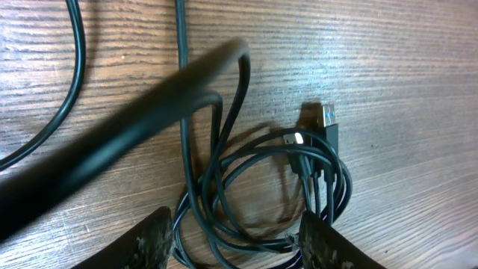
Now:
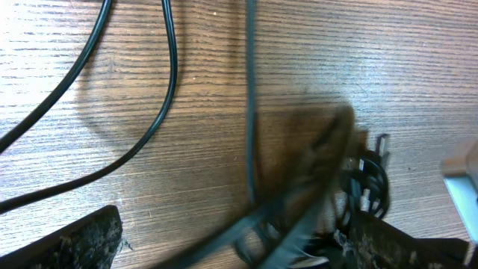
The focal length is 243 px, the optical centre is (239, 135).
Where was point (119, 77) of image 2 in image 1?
[14, 57]
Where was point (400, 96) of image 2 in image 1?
[359, 71]
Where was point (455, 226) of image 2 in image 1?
[415, 196]
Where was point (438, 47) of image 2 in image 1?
[392, 18]
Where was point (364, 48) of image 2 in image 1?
[320, 18]
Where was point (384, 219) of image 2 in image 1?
[350, 200]
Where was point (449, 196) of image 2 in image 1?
[409, 169]
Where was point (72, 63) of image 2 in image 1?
out of view
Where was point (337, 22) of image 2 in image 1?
out of view
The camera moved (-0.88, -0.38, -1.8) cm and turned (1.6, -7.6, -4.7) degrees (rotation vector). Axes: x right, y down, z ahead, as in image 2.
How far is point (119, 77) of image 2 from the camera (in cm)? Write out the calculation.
In image 1: (14, 57)
Lens distortion: small
Corrected for the turn = (14, 57) rotated by (-1.6, 7.6, 4.7) degrees = (75, 57)
Disparity in x = 75 - 119 = -44 px
Pixels from centre = 75 - 239 = -164 px
Depth = (focal length * move right - pixels from centre * move ahead) / disparity = (243 * (-0.88) - (-164) * (-1.8)) / (-44) = (-213.84 - 295.2) / (-44) = -509.04 / (-44) = 11.6 cm
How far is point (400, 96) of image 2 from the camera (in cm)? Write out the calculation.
In image 1: (359, 71)
Lens distortion: small
Corrected for the turn = (359, 71) rotated by (-1.6, 7.6, 4.7) degrees = (406, 85)
Disparity in y = 85 - 96 = -11 px
Pixels from centre = 85 - 135 = -50 px
Depth = (focal length * move down - pixels from centre * move ahead) / disparity = (243 * (-0.38) - (-50) * (-1.8)) / (-11) = (-92.34 - 90) / (-11) = -182.34 / (-11) = 16.6 cm
